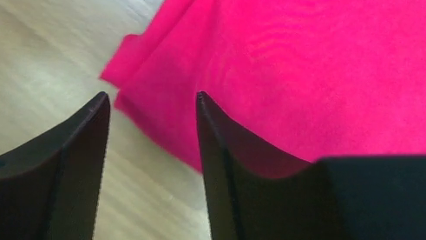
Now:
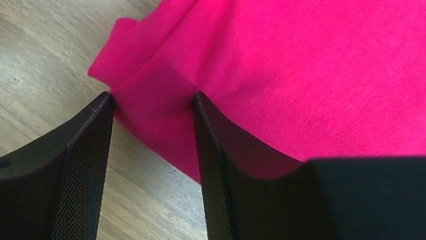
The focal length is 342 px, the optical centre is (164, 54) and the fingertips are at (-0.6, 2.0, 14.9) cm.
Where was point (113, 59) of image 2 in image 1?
[119, 64]
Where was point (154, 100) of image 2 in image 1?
[151, 96]
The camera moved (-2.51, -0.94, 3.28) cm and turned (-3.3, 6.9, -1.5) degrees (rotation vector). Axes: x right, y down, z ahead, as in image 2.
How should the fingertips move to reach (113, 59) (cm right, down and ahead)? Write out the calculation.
In image 1: (119, 64)
Lens distortion: small
Corrected for the turn = (119, 64) rotated by (3.3, -6.9, 1.5) degrees = (76, 43)
Disparity in x = 76 - 113 = -37 px
Pixels from centre = 76 - 164 = -88 px
Depth = (focal length × move right - pixels from centre × move ahead) / disparity = (342 × (-2.51) - (-88) × 3.28) / (-37) = (-858.42 - (-288.64)) / (-37) = -569.78 / (-37) = 15.4 cm
Right of the camera = (x - centre x) × depth / focal length = (113 - 164) × 15.4 / 342 = -2.3 cm
Down from the camera = (y - centre y) × depth / focal length = (59 - 54) × 15.4 / 342 = 0.2 cm
From the fingertips = (right, down, depth) - fingertips = (-2.3, 0.2, 15.4) - (-0.6, 2.0, 14.9) = (-1.7, -1.8, 0.5) cm
Between the fingers? no
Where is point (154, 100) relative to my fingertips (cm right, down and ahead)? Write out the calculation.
In image 1: (151, 96)
Lens distortion: small
Corrected for the turn = (151, 96) rotated by (3.3, -6.9, 1.5) degrees = (109, 76)
Disparity in x = 109 - 154 = -45 px
Pixels from centre = 109 - 164 = -55 px
Depth = (focal length × move right - pixels from centre × move ahead) / disparity = (342 × (-2.51) - (-55) × 3.28) / (-45) = (-858.42 - (-180.4)) / (-45) = -678.02 / (-45) = 15.1 cm
Right of the camera = (x - centre x) × depth / focal length = (154 - 164) × 15.1 / 342 = -0.4 cm
Down from the camera = (y - centre y) × depth / focal length = (100 - 54) × 15.1 / 342 = 2.0 cm
From the fingertips = (right, down, depth) - fingertips = (-0.4, 2.0, 15.1) - (-0.6, 2.0, 14.9) = (0.2, 0.0, 0.2) cm
Between the fingers? yes
